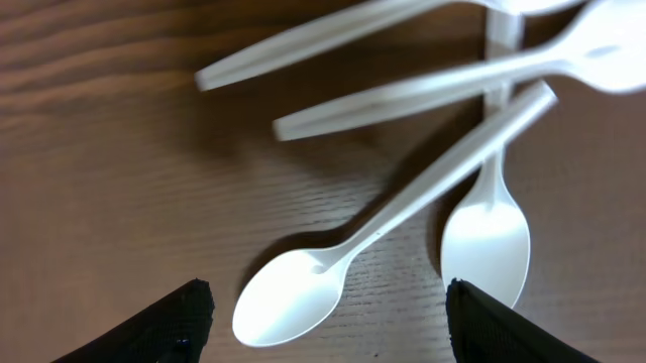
If every pixel's y were replaced by height minus y, which side would the handle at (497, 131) land on, left or right? -> Right.
If the handle were pushed directly away from the centre of the photo, which way would it move in the image, right or left? -> Right.
